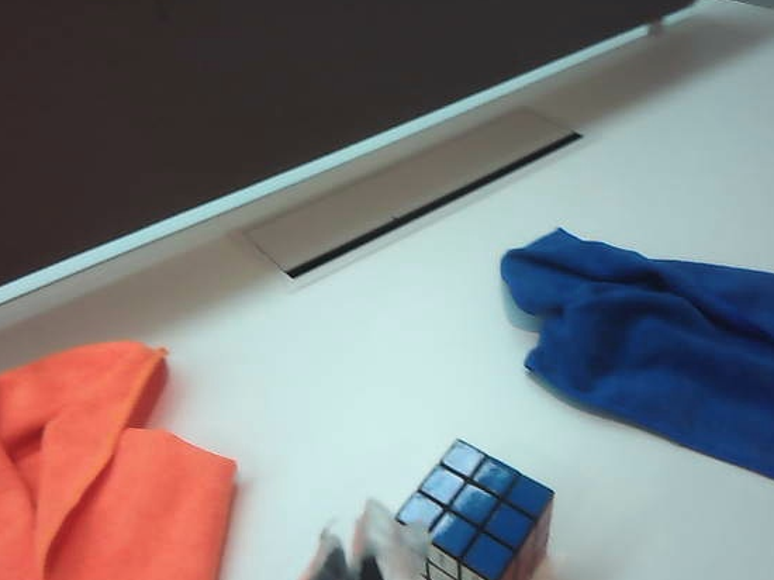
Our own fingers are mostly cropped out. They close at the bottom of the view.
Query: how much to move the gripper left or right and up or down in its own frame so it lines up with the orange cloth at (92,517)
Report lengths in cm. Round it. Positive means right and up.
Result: [-17, -19]
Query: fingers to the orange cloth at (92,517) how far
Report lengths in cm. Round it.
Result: 32
